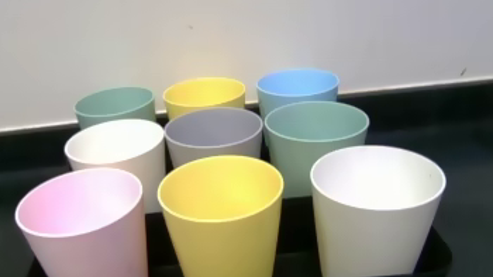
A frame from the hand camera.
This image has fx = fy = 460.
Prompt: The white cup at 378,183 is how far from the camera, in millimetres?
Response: 293 millimetres, roughly.

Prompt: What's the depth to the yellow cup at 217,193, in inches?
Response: Maybe 12.1 inches.

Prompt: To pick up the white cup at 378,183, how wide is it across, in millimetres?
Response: Somewhere near 64 millimetres.

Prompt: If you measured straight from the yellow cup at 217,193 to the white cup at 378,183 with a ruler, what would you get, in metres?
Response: approx 0.104 metres

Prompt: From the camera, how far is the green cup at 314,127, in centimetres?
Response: About 37.0 centimetres.

